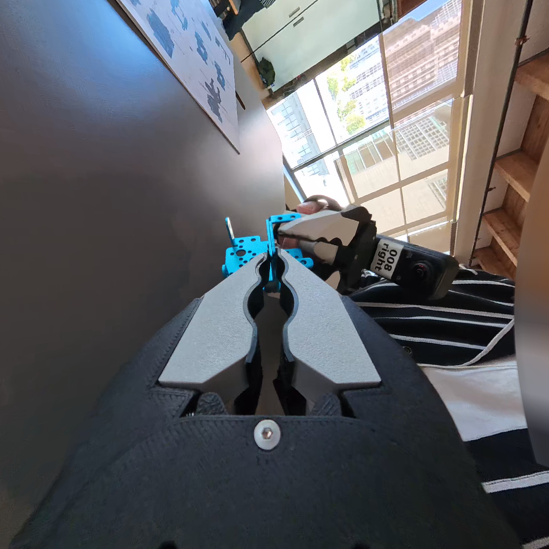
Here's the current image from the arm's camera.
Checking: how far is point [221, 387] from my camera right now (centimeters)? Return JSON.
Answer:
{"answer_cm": 7}
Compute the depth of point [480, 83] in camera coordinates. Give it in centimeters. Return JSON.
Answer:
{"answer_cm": 269}
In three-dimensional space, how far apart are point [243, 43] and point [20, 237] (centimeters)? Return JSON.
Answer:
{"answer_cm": 421}
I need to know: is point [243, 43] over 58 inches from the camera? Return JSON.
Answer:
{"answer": true}
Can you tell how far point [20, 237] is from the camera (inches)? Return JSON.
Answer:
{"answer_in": 4}
